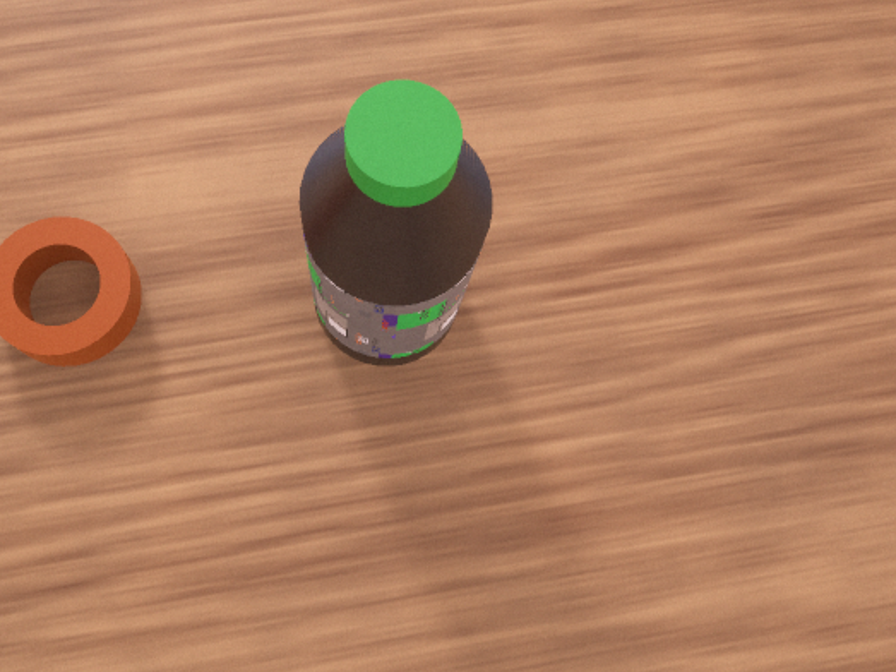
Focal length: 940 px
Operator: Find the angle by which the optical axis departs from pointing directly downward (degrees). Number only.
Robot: 15
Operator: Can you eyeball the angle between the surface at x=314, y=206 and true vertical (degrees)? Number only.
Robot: 29
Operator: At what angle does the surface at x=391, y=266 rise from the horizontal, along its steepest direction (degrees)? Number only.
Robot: 61
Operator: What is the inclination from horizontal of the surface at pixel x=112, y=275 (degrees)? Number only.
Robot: 0
